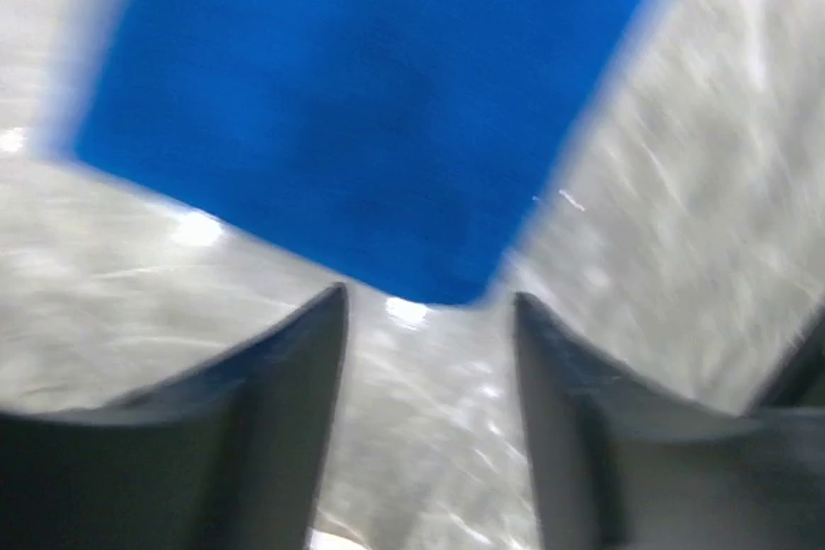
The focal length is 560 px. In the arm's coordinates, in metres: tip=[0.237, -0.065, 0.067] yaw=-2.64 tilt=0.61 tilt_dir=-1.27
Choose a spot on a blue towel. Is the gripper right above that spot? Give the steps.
Blue towel: at (370, 77)
Spot straight below the gripper: (416, 241)
Error right in the picture ≈ -0.014 m
Error up in the picture ≈ 0.058 m
Picture right, in the arm's axes = (cos(yaw), sin(yaw)) = (cos(-2.64), sin(-2.64)) = (-0.877, -0.481)
Picture up, in the arm's axes = (-sin(yaw), cos(yaw)) = (0.481, -0.877)
Move = error right * picture right + error up * picture up = -0.014 * (-0.877, -0.481) + 0.058 * (0.481, -0.877) = (0.040, -0.044) m
Goal = tip + move = (0.237, -0.065) + (0.040, -0.044) = (0.277, -0.109) m
Length of the move = sqrt(0.040^2 + (-0.044)^2) = 0.059 m
Lined up (within 0.02 m)? 0.059 >= 0.02, so no
